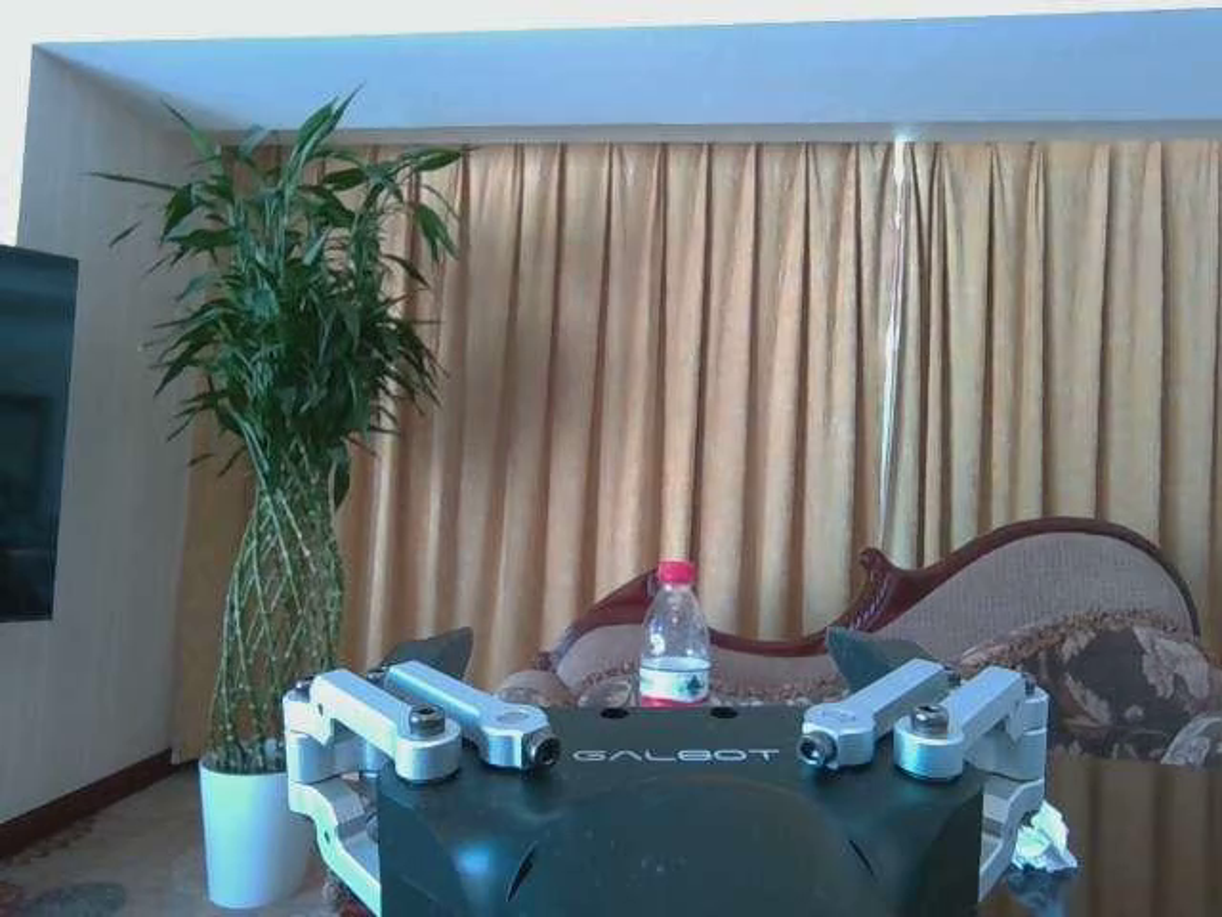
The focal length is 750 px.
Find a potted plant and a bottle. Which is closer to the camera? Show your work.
Potted plant: at (298, 342), depth ≈ 196.5 cm
Bottle: at (676, 658), depth ≈ 64.9 cm
Depths: 64.9 < 196.5
Closer to the camera: bottle
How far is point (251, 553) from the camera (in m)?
1.974
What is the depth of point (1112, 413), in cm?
251.1
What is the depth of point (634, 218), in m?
2.694
